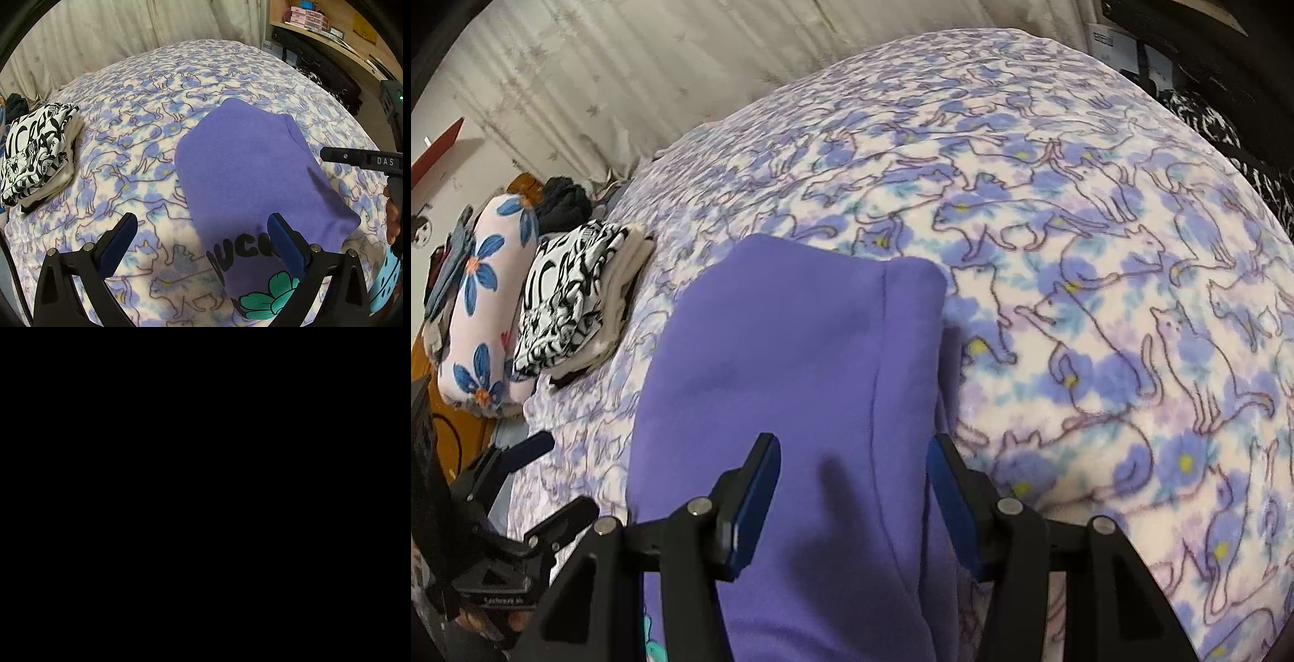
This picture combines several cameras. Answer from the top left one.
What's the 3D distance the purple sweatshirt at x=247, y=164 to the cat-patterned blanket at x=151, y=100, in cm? ~36.9 cm
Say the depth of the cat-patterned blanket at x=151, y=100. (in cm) ~41.5 cm
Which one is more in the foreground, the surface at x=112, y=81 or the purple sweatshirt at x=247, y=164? The purple sweatshirt at x=247, y=164
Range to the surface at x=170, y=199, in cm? ~26.0 cm
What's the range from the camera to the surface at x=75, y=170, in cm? ~30.8 cm
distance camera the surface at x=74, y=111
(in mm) ~299 mm
